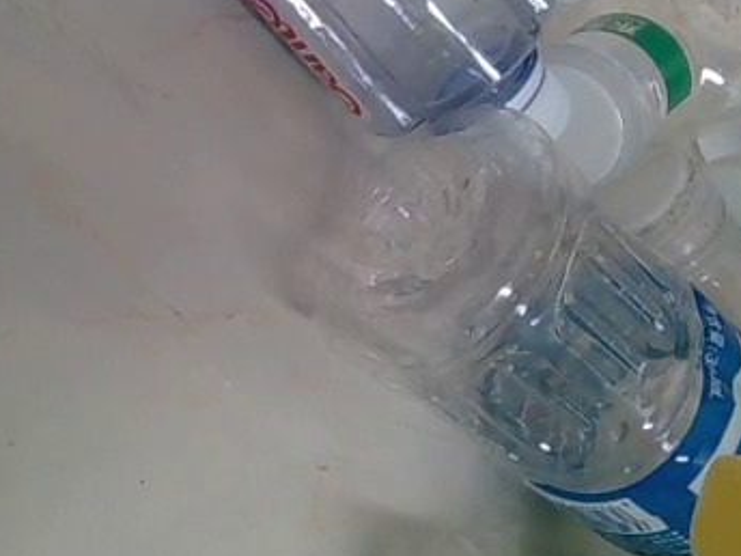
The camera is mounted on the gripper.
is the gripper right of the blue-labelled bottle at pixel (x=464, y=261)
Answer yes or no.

No.

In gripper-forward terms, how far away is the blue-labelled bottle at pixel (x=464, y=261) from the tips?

7.5 cm more.

